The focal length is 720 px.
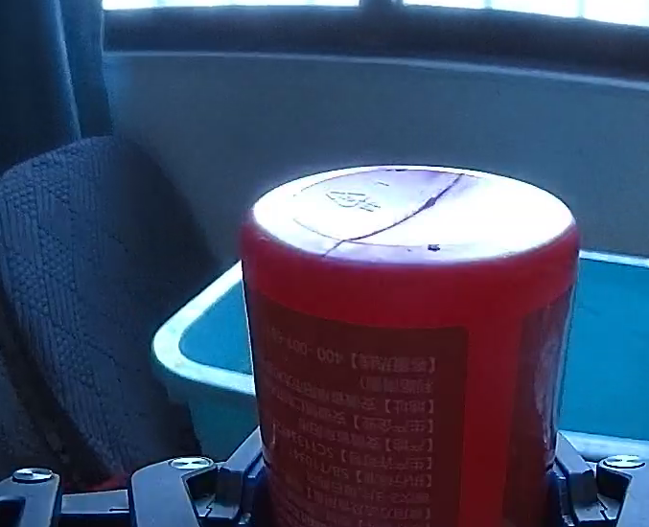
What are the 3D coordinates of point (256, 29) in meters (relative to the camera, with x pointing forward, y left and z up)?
(1.095, 0.113, 0.368)

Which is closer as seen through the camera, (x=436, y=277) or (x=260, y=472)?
(x=436, y=277)

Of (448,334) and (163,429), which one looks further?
(163,429)

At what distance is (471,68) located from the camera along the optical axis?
2.988 feet

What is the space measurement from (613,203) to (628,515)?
89.7cm

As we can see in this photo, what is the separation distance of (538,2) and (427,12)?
0.575 feet

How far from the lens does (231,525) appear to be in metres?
0.101

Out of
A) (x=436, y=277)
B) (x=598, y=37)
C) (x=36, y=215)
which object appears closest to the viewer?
(x=436, y=277)

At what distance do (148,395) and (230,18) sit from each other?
59.3 centimetres

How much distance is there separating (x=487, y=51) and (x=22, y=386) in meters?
0.783

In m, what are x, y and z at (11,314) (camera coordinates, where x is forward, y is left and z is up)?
(0.773, 0.361, -0.058)

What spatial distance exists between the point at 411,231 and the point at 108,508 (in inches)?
2.32

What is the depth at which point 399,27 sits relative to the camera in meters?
1.031

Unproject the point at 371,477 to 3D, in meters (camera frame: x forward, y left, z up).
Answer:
(0.093, -0.006, -0.029)

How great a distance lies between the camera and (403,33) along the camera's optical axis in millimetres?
1034

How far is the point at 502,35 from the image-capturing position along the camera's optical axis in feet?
3.279

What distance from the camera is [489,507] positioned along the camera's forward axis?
9.6 cm

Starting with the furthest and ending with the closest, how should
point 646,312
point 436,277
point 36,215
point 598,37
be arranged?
point 598,37 → point 36,215 → point 646,312 → point 436,277

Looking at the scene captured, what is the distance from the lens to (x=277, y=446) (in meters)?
0.103

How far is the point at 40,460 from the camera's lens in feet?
2.551

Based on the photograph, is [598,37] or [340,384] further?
[598,37]

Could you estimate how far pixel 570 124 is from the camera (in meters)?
0.888

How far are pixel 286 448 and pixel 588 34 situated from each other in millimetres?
1010
